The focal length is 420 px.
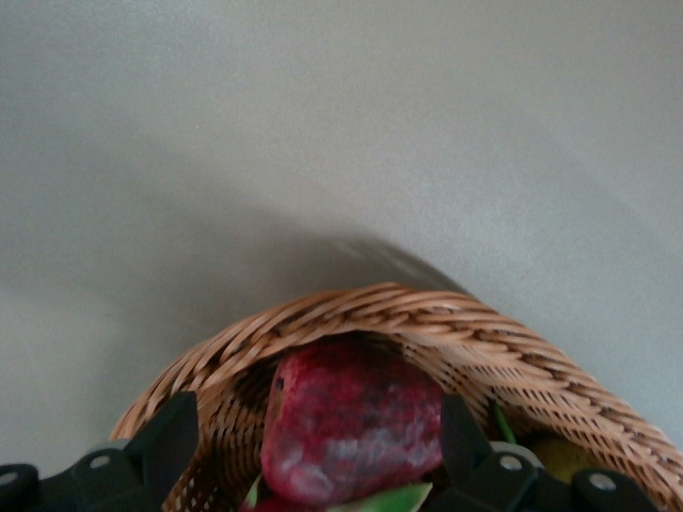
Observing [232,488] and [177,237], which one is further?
[232,488]

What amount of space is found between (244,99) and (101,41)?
2.61 inches

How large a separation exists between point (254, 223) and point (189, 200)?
0.03 meters

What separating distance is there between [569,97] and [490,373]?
0.15 m

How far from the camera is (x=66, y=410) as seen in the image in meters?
0.23

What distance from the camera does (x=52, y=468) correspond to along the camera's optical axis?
0.23 metres

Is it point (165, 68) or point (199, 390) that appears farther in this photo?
point (165, 68)

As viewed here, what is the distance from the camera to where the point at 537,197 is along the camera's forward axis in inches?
8.81

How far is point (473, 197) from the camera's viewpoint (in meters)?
0.22

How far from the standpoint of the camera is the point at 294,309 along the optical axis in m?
0.16

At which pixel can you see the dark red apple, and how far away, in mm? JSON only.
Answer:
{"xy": [352, 421], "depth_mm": 168}

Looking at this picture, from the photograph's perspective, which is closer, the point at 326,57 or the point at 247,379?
the point at 326,57

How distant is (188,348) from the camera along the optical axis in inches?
8.84

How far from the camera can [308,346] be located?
18.5cm

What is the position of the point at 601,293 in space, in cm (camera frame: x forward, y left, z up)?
(24.4, -15.2, -2.0)

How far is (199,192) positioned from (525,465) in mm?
178

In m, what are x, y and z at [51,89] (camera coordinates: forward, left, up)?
(0.186, 0.133, 0.078)

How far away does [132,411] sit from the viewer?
0.16 m
